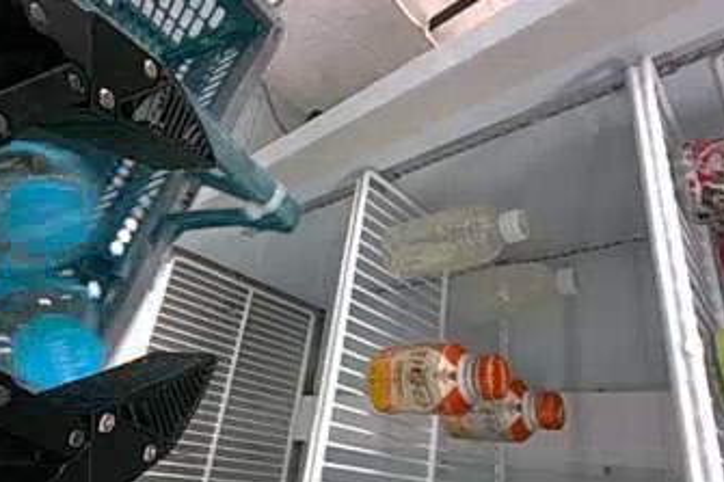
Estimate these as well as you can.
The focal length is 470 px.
<question>Tell me the distance from the viewpoint to the bottle located at 431,379. Tell me briefly.</question>
<answer>Approximately 402mm.</answer>
<question>length the bottle located at 431,379 please
Tell me briefly.</question>
<answer>Estimated 127mm.</answer>
<question>How wide should I open the fingers to get around the bottle located at 431,379? Tell me briefly.</question>
<answer>Best guess: 61mm.</answer>
